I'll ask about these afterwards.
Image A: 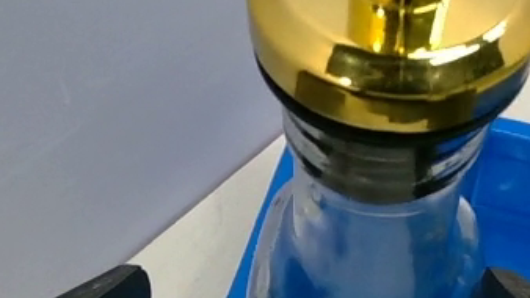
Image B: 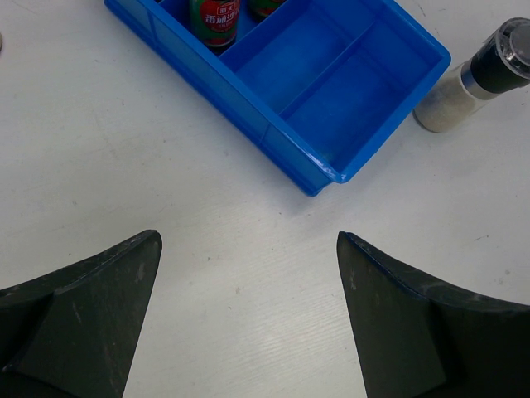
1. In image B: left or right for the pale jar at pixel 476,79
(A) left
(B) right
B
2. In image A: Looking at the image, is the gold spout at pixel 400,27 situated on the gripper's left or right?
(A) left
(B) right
B
